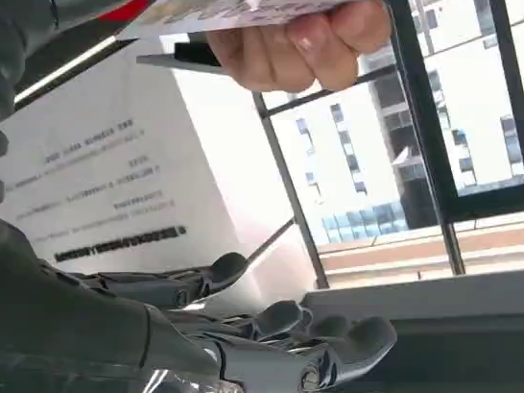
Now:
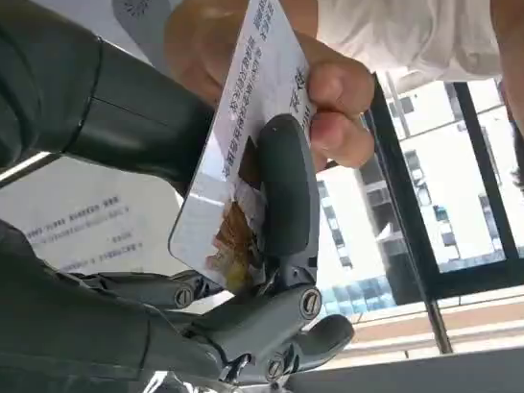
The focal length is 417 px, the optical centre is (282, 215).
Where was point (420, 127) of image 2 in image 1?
[445, 43]
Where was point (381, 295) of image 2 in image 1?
[394, 220]
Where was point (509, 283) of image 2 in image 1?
out of view
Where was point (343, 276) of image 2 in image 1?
[357, 201]
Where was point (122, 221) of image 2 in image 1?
[138, 145]
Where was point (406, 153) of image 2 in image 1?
[429, 72]
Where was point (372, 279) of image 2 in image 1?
[386, 204]
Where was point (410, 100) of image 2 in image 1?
[434, 14]
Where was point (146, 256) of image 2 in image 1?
[163, 179]
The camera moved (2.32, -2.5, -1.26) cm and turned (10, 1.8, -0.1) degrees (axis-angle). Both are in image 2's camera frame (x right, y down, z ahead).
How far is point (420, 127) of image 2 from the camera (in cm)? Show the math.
In image 1: (445, 43)
Lens distortion: small
Without the rotation = (445, 43) rotated by (-10, -1.8, 0.1) degrees = (422, 125)
Parallax in x = 422 - 420 = 2 px, too small to triangulate
Estimated depth ≈ 295.6 cm
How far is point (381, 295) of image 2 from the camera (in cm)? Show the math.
In image 1: (394, 220)
Lens distortion: small
Without the rotation = (394, 220) rotated by (-10, -1.8, 0.1) degrees = (382, 294)
Parallax in x = 382 - 381 = 1 px, too small to triangulate
Estimated depth ≈ 338.5 cm
